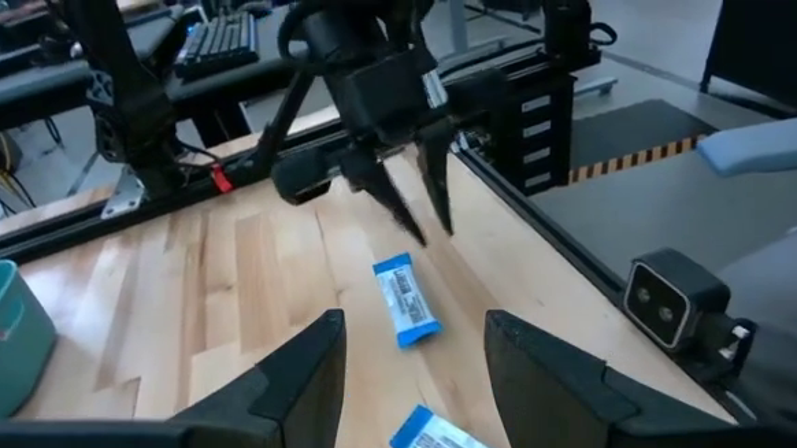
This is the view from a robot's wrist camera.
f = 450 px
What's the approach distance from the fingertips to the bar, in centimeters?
Approx. 22.0 cm.
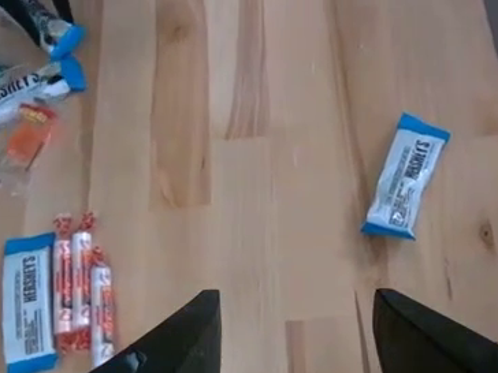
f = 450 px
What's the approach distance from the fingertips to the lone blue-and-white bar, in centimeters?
Approx. 17.4 cm.
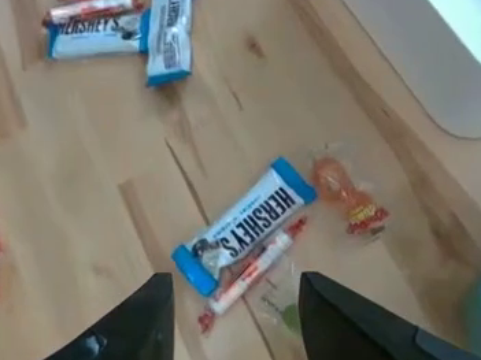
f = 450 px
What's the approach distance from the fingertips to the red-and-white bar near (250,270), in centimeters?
Approx. 14.0 cm.
